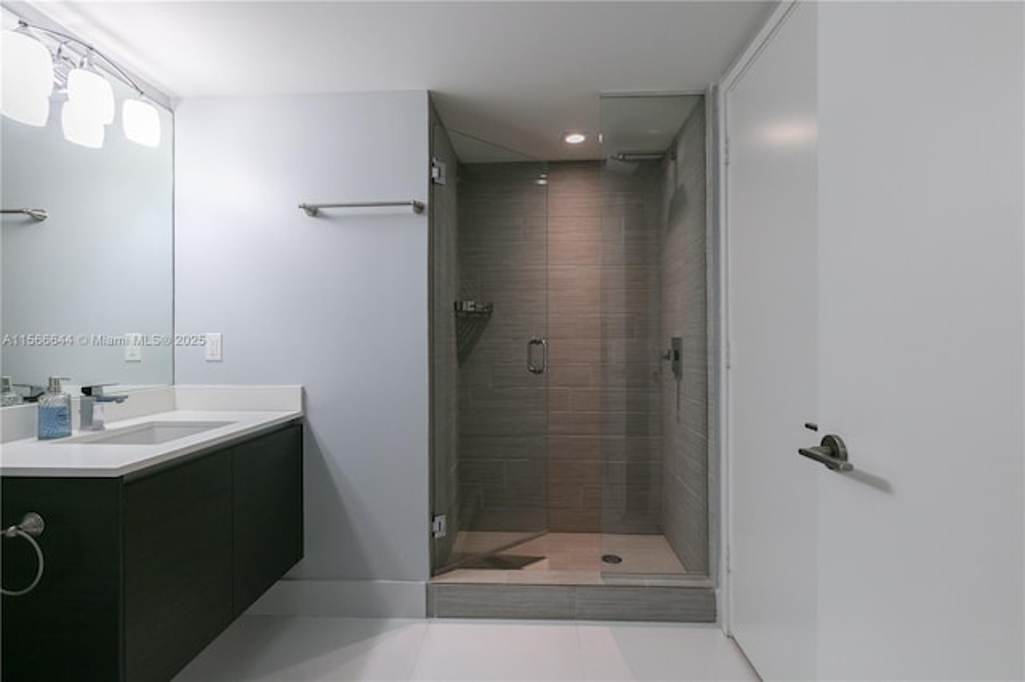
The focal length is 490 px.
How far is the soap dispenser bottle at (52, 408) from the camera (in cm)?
157.2
